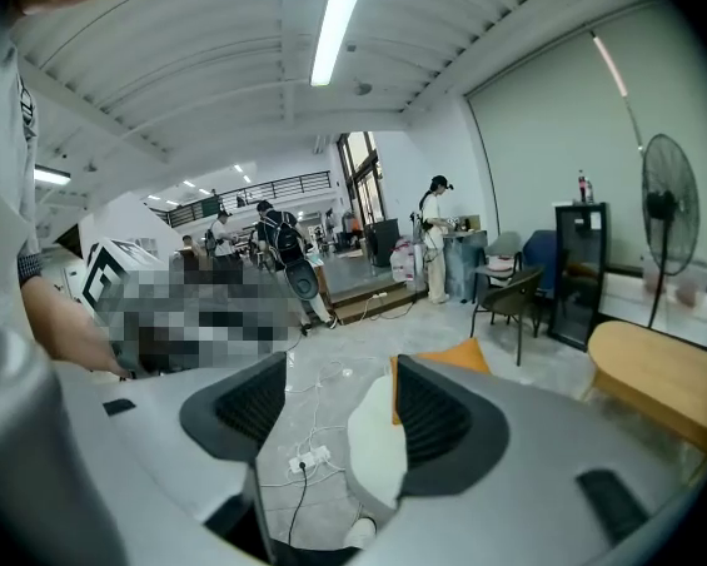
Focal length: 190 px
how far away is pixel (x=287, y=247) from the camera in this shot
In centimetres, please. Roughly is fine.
186 centimetres.
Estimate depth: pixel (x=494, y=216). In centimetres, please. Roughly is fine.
194 centimetres.
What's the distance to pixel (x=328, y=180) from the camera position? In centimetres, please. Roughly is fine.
435 centimetres.
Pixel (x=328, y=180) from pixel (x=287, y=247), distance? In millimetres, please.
3335 millimetres.
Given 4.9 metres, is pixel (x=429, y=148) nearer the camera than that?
Yes.
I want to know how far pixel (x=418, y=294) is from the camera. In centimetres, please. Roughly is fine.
245 centimetres.
